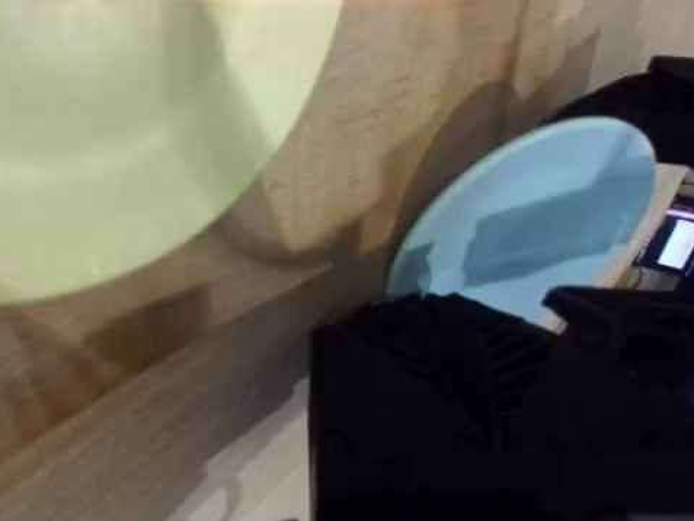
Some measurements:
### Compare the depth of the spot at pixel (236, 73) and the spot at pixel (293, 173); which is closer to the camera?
The spot at pixel (236, 73)

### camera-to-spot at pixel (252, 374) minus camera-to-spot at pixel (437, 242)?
-3.9 cm

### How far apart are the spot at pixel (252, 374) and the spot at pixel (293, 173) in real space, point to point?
6.1 cm

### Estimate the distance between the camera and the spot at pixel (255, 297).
13.9 cm

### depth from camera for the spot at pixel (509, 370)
15.7 cm

